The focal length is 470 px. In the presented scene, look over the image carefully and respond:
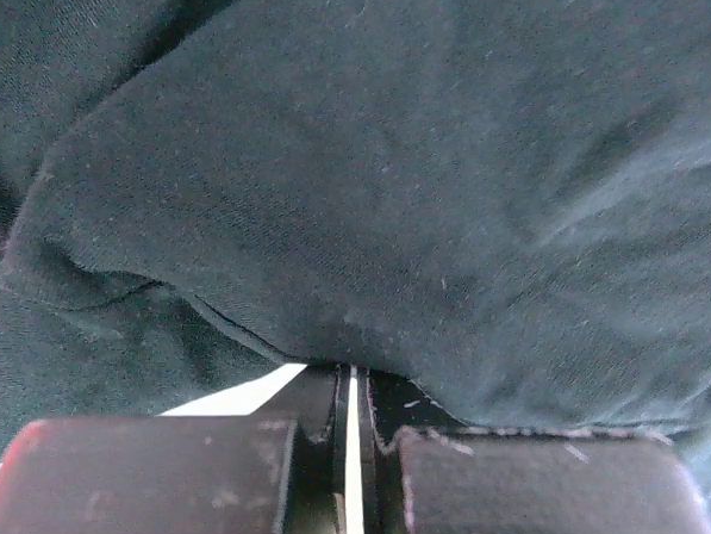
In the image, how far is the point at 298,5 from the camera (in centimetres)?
8.6

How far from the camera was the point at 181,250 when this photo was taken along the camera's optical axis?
9.7 centimetres

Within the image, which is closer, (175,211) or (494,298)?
(175,211)

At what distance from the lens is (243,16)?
87mm

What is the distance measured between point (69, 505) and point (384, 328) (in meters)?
0.082

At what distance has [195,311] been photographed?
0.116m

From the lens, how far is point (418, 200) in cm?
10.2

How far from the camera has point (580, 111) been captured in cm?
10.2

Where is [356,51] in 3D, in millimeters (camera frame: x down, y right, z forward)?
(-42, 0, 91)

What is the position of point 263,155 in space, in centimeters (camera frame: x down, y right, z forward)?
(-2.3, -1.9, 9.5)

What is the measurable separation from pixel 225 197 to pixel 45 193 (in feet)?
0.116

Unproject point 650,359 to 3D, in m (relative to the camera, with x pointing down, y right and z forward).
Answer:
(0.026, 0.085, 0.132)

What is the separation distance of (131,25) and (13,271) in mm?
55

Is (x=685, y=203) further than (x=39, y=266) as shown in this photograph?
Yes

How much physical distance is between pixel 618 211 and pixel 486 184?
0.040 meters

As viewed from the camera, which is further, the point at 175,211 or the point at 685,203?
the point at 685,203

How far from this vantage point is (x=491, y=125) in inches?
3.94

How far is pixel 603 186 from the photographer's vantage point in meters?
0.107

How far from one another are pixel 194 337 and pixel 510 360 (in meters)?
0.083

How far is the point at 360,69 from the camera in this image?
0.092 metres

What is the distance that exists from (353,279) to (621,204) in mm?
71
